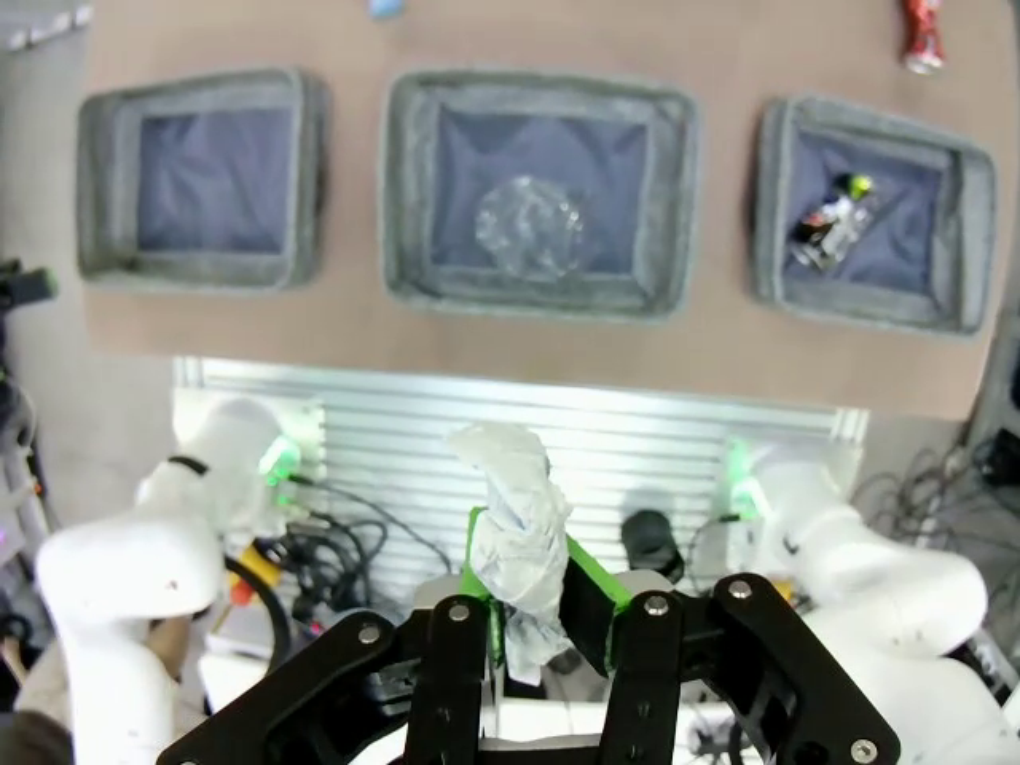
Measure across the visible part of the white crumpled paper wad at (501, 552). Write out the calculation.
Real size ≈ 2.1 cm
Edges: (467, 558), (566, 542)
Size in the image = √((566 - 467)² + (558 - 542)²) = 100 px
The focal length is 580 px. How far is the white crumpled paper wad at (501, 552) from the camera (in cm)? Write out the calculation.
Distance = focal length · real size / size in the image = 580 · 2.1 / 100 = 12.2 cm
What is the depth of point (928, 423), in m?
1.572
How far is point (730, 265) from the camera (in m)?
0.579
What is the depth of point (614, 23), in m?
0.497
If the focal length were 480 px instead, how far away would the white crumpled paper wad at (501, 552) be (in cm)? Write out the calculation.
Distance = focal length · real size / size in the image = 480 · 2.1 / 100 = 10.1 cm
